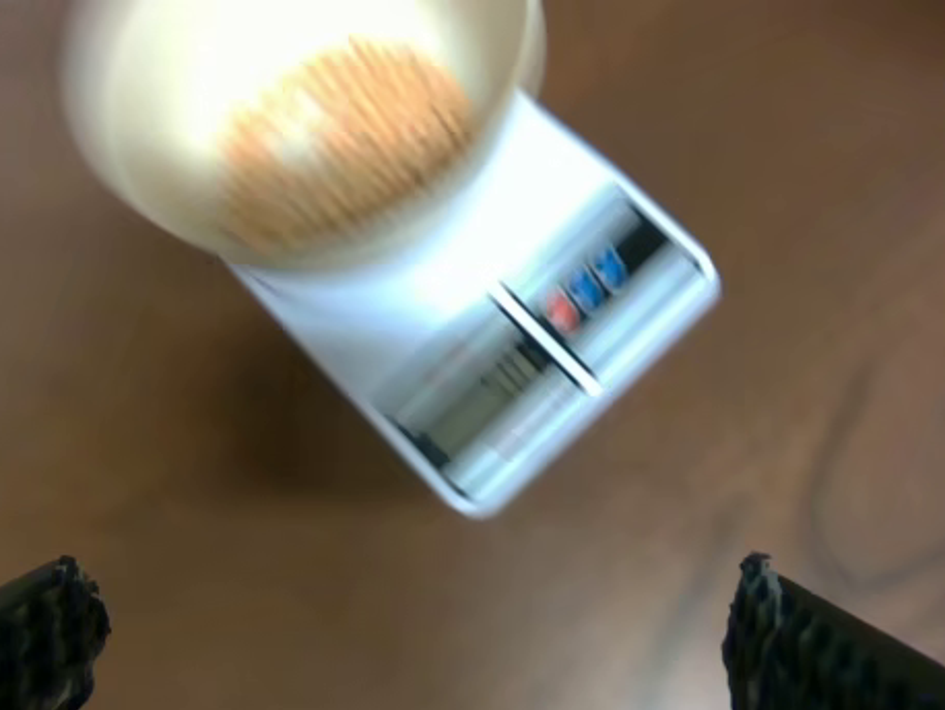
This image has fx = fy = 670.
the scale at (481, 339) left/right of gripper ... right
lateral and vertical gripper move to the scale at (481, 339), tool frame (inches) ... 1.1 right; 1.6 down
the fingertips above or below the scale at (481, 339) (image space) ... below
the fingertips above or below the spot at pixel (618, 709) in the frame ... above
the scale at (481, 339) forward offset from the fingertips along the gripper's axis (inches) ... 7.6
